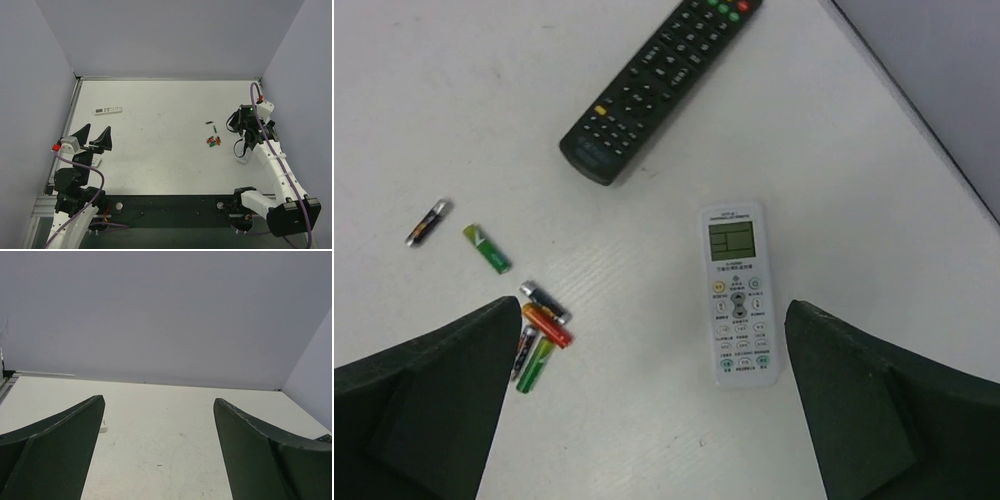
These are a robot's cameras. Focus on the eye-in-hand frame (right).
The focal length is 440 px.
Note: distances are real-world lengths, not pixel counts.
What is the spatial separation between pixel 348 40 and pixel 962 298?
0.509 metres

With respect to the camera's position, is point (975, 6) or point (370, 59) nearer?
point (975, 6)

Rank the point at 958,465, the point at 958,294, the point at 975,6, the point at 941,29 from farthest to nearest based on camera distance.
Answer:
the point at 958,294 > the point at 941,29 > the point at 975,6 > the point at 958,465

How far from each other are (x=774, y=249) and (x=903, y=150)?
0.123 meters

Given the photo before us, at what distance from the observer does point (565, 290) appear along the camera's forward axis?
1.069 ft

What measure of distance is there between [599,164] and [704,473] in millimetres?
235

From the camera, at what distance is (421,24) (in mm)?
338

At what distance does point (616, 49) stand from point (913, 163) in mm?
240

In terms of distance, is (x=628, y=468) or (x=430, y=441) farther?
(x=628, y=468)

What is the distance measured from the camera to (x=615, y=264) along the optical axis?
1.071 feet

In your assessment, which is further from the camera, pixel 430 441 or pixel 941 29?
pixel 941 29

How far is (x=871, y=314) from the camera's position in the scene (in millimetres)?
323

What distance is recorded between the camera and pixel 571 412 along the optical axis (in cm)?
32.1

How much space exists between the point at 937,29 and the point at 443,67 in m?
0.362

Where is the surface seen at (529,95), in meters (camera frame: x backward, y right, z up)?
(-0.334, -0.106, 0.119)

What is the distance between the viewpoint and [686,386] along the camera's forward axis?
321mm

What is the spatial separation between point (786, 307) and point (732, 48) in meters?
0.200

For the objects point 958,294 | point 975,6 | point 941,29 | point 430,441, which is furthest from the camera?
point 958,294

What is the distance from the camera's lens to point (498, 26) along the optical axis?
1.107 feet

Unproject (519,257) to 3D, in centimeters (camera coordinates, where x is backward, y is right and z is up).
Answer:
(-32.8, -11.1, -0.6)

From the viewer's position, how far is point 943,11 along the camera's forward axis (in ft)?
0.964

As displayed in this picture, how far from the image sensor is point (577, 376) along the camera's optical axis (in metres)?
0.323

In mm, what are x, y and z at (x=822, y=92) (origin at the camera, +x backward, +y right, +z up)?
(-332, 117, 118)
